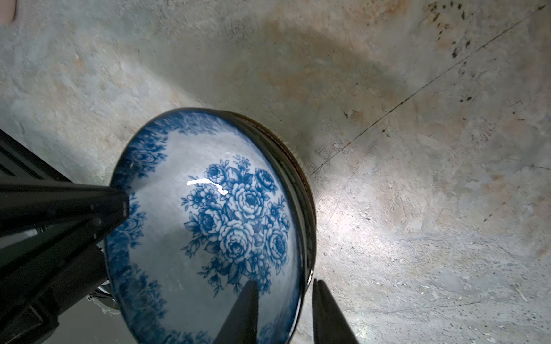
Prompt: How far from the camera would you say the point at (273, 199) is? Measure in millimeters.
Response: The point at (273, 199) sits about 129 mm away.

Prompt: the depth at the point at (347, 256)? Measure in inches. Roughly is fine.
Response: It's about 7 in away.

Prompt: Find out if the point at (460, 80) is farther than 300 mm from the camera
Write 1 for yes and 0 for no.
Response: 0

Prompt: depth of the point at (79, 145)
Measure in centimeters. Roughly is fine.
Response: Its depth is about 25 cm.

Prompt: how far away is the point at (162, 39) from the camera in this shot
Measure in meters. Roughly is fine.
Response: Around 0.18 m.

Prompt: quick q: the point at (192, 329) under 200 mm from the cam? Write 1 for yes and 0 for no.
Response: 1

